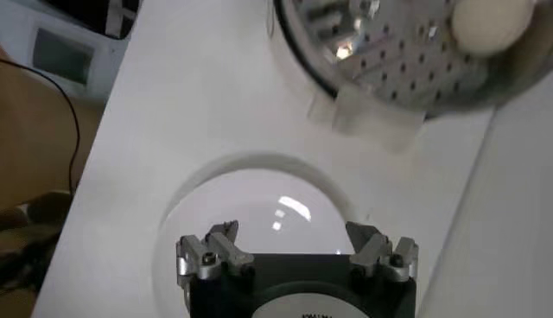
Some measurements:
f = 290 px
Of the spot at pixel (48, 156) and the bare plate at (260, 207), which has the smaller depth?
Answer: The bare plate at (260, 207).
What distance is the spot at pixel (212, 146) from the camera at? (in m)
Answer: 0.439 m.
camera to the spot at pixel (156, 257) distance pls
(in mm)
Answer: 421 mm.
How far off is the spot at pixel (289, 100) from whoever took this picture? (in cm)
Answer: 44.9 cm.
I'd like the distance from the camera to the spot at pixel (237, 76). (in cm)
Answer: 43.8 cm.
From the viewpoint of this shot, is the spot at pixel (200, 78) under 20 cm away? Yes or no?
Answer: No.
